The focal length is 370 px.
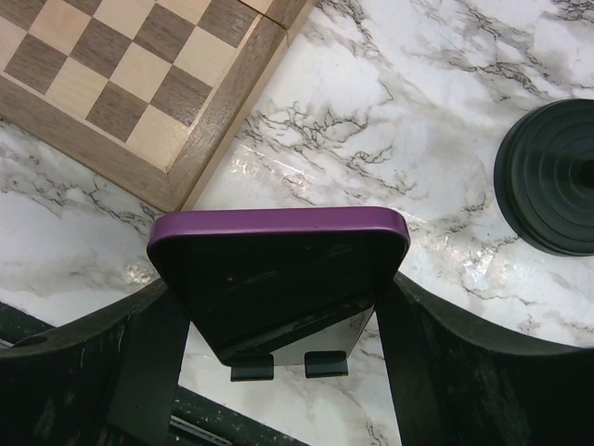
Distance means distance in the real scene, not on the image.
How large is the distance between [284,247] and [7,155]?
26.6cm

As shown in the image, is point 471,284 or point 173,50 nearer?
point 173,50

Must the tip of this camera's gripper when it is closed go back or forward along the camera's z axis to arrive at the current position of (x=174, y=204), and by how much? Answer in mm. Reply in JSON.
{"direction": "forward", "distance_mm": 85}

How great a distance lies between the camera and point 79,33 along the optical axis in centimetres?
23.6

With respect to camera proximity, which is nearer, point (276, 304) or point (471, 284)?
point (276, 304)

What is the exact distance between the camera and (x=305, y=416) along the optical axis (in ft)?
0.842

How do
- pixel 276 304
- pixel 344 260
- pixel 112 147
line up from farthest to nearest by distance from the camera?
1. pixel 112 147
2. pixel 276 304
3. pixel 344 260

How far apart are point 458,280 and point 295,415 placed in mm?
151

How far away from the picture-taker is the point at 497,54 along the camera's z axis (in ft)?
0.877

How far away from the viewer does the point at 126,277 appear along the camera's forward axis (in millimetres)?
257

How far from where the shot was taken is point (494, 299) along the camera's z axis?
0.262 meters

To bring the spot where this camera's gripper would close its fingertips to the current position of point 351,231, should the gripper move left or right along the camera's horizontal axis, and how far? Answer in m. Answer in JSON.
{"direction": "right", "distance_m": 0.019}

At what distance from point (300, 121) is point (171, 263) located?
18.8cm

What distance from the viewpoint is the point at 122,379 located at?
8.9cm

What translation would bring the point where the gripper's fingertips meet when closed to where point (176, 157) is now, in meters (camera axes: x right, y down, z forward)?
(-0.073, -0.063, 0.086)

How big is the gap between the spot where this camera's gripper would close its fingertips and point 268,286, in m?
0.032

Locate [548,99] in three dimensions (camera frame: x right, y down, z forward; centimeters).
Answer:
(18.5, -9.3, 26.7)

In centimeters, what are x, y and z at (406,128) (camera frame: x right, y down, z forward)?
(7.8, -7.0, 26.4)

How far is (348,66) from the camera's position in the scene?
26.4cm

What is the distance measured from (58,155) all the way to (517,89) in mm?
338

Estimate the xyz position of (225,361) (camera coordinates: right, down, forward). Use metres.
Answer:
(-0.038, 0.070, 0.186)

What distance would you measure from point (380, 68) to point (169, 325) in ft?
0.758

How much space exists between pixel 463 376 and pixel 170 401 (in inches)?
3.75

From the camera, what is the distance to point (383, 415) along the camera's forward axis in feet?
0.845

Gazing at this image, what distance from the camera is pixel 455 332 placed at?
78 millimetres

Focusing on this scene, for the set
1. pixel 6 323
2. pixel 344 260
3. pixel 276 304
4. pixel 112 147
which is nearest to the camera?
pixel 344 260

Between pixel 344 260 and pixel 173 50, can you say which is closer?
pixel 344 260
